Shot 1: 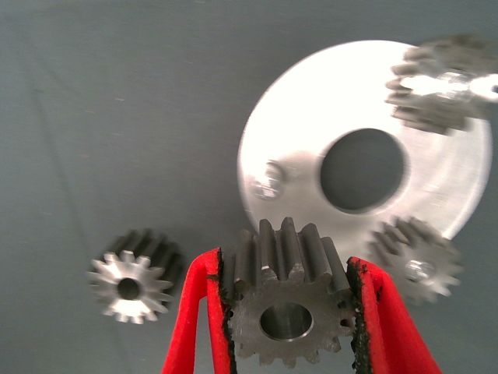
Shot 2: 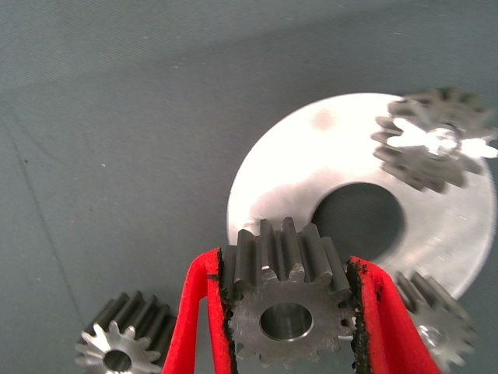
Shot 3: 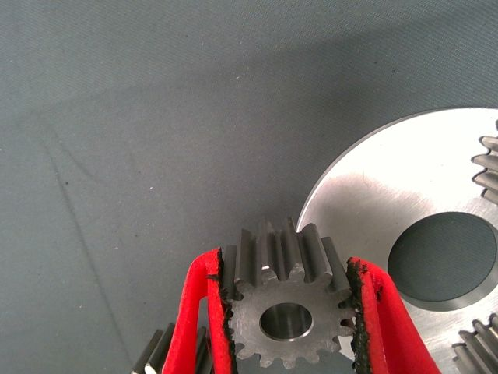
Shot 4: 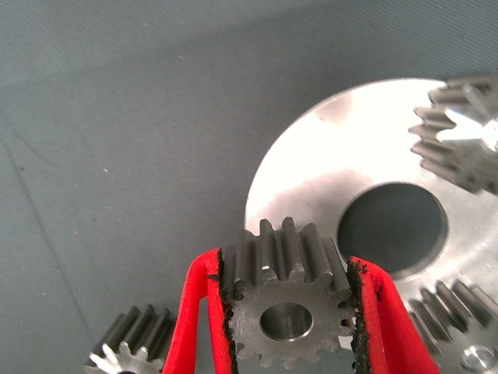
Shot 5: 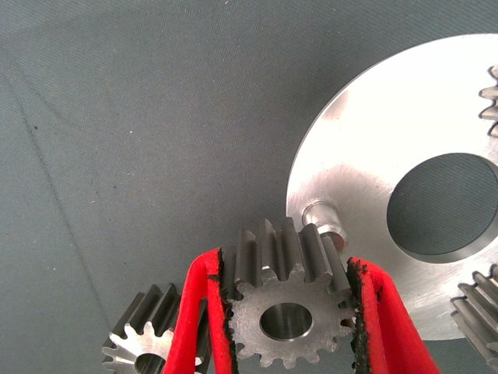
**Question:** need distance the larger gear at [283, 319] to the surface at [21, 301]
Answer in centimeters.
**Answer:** Roughly 18 cm.

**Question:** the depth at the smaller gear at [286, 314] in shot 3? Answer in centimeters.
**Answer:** Roughly 9 cm.

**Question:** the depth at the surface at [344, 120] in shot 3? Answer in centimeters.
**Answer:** Roughly 14 cm.

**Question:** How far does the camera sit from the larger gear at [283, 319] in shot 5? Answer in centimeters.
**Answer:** Roughly 9 cm.

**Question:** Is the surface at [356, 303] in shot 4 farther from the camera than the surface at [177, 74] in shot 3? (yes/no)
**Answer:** No.

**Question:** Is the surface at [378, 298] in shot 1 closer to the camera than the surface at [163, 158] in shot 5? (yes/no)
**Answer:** Yes.

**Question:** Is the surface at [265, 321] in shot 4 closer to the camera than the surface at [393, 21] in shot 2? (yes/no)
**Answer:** Yes.

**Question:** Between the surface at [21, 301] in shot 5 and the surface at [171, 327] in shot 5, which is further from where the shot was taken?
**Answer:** The surface at [21, 301] in shot 5.

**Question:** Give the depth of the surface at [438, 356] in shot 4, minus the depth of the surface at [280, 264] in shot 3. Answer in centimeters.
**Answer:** 5 cm.

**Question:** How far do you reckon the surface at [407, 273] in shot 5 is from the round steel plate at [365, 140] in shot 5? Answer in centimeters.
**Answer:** Roughly 7 cm.

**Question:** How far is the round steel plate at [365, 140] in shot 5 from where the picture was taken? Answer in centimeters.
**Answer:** Roughly 13 cm.

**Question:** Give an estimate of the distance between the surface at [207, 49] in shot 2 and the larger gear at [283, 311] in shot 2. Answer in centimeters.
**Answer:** Roughly 13 cm.

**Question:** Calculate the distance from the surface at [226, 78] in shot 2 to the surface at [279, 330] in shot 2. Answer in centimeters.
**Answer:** Roughly 12 cm.

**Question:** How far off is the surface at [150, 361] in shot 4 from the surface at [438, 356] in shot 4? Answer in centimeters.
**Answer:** Roughly 14 cm.

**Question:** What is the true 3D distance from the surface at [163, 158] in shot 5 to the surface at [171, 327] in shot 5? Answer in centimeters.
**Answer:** Roughly 8 cm.

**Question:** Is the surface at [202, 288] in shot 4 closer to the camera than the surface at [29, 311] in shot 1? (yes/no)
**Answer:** Yes.

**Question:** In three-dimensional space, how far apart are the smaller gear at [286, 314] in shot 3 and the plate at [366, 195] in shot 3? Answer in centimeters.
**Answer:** Roughly 7 cm.

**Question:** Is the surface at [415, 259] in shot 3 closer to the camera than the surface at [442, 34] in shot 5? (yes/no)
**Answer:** No.

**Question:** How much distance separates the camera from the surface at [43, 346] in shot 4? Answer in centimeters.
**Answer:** Roughly 20 cm.

